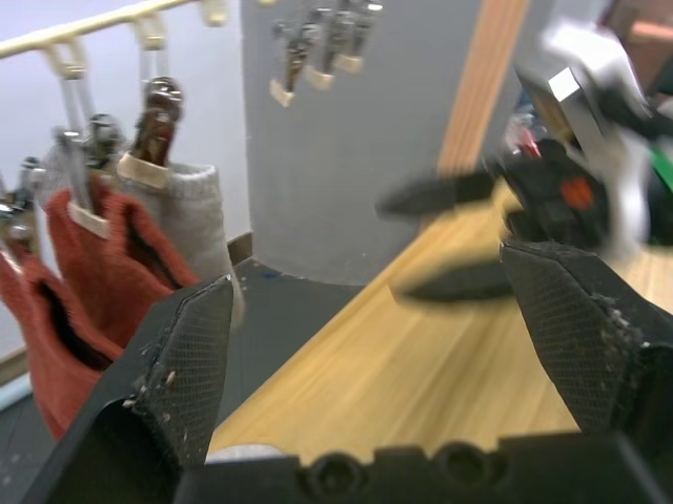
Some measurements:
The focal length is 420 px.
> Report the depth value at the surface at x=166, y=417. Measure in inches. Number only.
2.6
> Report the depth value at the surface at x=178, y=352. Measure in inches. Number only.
2.8
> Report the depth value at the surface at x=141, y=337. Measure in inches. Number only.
2.9
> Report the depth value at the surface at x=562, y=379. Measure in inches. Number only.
3.3
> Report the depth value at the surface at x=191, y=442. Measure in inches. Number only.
2.8
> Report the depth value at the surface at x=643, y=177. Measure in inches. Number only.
7.0
